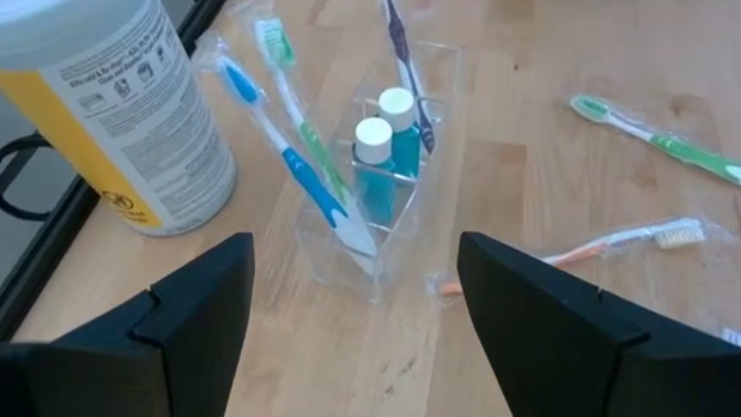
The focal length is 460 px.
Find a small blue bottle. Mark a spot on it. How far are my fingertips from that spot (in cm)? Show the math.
Where the fingertips would meet: at (354, 247), depth ≈ 11.0 cm
Small blue bottle: at (397, 99), depth ≈ 29.6 cm
Forward = object depth − fingertip depth = 29.6 − 11.0 = 18.6 cm
Right of the fingertips ≈ 4.5 cm
Down from the fingertips ≈ -6.4 cm
Distance = √(forward² + right² + down²) = √(18.6² + 4.5² + (-6.4)²) = 20.2 cm
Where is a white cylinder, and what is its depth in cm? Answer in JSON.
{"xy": [44, 2], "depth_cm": 20.5}
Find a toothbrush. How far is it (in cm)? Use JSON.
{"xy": [588, 106], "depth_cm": 37.9}
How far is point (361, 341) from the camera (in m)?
0.304
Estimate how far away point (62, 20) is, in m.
0.211
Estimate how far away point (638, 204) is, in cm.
33.1
